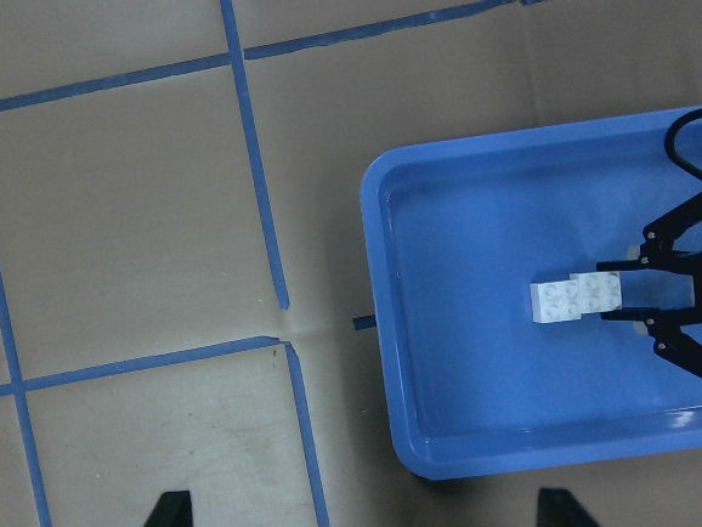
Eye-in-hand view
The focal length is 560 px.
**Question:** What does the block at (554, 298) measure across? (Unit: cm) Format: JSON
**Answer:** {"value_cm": 3.6}

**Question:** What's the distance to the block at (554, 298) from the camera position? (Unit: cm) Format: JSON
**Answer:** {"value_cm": 45.1}

